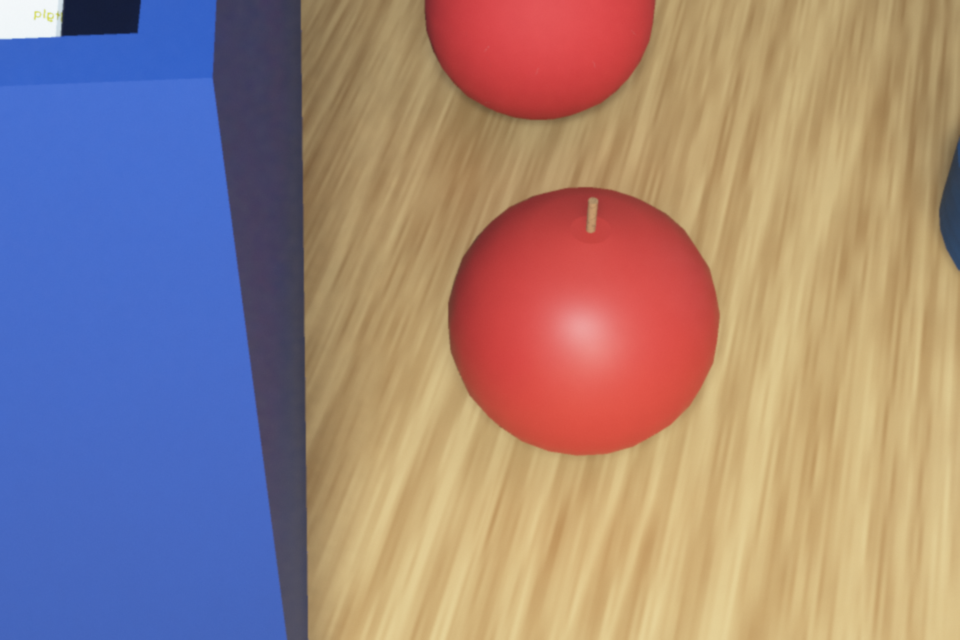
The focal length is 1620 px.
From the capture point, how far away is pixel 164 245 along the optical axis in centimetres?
24.8

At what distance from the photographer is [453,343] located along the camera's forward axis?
0.44m

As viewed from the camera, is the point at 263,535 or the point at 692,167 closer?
the point at 263,535

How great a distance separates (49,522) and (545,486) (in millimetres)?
186

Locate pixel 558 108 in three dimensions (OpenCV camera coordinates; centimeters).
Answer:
(2.6, -7.0, 53.8)

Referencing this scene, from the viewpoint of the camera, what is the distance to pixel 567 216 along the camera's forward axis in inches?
16.93

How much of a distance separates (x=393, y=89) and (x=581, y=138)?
2.77 inches

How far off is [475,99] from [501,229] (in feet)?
0.41

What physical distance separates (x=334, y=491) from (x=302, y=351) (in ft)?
0.15

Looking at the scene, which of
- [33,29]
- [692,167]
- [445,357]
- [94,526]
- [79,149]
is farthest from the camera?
[692,167]

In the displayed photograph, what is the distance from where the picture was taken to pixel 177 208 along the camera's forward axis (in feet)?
0.80

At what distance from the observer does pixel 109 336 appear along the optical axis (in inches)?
10.31

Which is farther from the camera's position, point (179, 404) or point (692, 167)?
point (692, 167)

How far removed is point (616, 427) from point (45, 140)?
225 millimetres

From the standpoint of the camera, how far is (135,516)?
296mm

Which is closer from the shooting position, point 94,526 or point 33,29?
point 33,29

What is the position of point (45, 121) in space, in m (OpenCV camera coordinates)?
(-0.061, -0.028, 0.229)

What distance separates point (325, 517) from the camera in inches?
17.56

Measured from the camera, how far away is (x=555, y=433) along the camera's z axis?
1.411ft

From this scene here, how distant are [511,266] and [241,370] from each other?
0.16m

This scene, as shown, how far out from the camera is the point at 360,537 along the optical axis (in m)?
0.44

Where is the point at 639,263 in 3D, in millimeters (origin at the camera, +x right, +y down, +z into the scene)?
(41, -15, 421)

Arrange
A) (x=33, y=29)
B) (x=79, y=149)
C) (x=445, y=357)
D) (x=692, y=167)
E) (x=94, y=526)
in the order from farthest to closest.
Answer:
1. (x=692, y=167)
2. (x=445, y=357)
3. (x=94, y=526)
4. (x=33, y=29)
5. (x=79, y=149)
